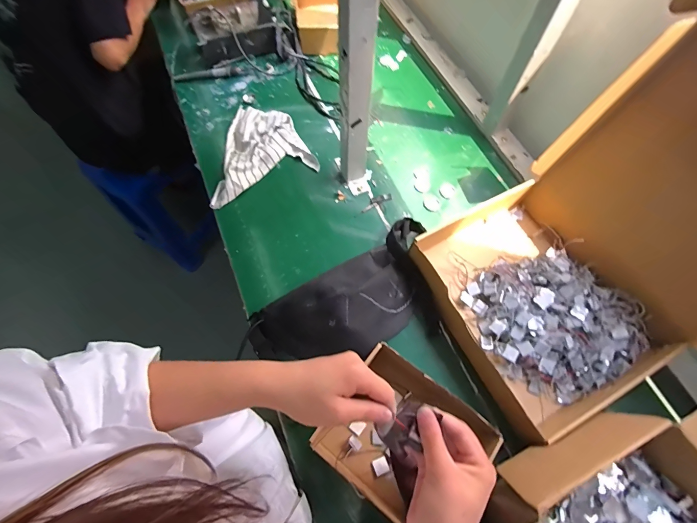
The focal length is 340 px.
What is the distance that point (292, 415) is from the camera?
0.971 feet

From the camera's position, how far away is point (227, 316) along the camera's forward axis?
5.520 ft

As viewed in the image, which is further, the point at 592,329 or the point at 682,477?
the point at 592,329

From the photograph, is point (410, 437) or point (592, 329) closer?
point (410, 437)

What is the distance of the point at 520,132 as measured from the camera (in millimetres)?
795

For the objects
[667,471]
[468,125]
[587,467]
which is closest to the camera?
[587,467]

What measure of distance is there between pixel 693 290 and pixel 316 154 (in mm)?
697

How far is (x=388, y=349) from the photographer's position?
0.518 meters

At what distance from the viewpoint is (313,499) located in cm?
59.5

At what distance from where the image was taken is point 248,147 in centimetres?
73.4

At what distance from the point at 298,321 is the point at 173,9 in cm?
119.4

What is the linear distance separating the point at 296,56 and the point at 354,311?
2.293 feet

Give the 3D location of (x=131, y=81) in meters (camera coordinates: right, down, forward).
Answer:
(-0.624, -0.518, 0.994)

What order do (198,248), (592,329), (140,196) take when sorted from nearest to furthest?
(592,329)
(140,196)
(198,248)

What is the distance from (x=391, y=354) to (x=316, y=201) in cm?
34.8

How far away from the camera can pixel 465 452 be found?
0.986ft

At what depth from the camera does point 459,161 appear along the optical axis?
77.3 cm

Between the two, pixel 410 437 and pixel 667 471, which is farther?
pixel 667 471

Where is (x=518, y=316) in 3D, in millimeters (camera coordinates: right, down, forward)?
(281, 92, 572)

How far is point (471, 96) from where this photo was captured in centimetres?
84.3

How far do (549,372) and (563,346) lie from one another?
4.7 cm

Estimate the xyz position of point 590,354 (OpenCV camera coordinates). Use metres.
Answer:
(0.382, 0.147, 0.545)

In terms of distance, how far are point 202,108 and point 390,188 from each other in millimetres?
493
